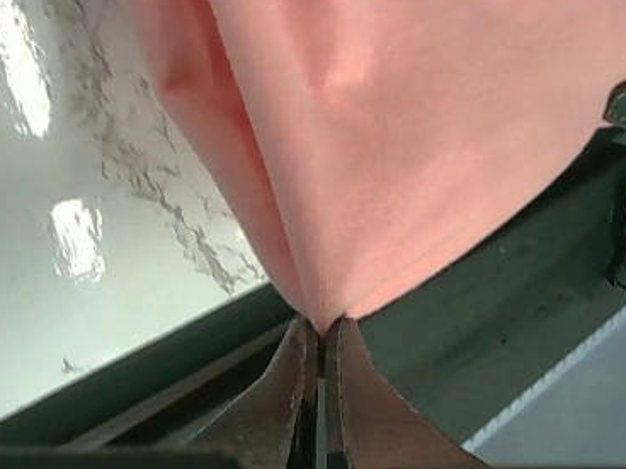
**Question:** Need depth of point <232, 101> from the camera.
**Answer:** Approximately 0.136 meters

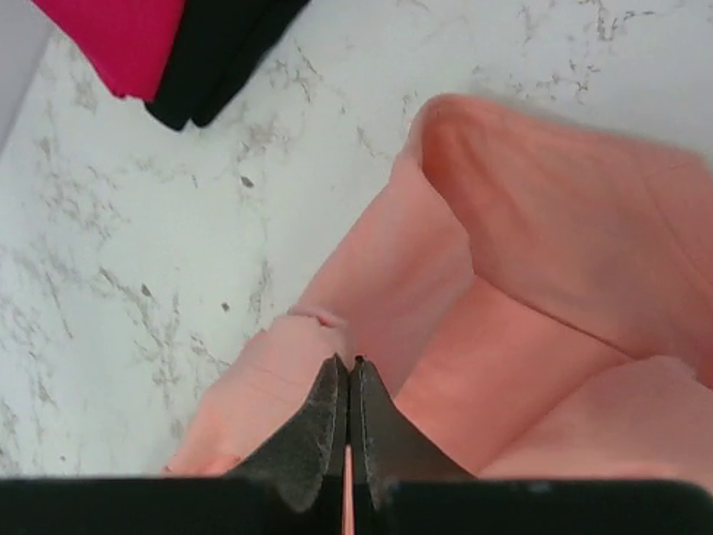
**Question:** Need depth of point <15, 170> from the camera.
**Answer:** Approximately 0.599 meters

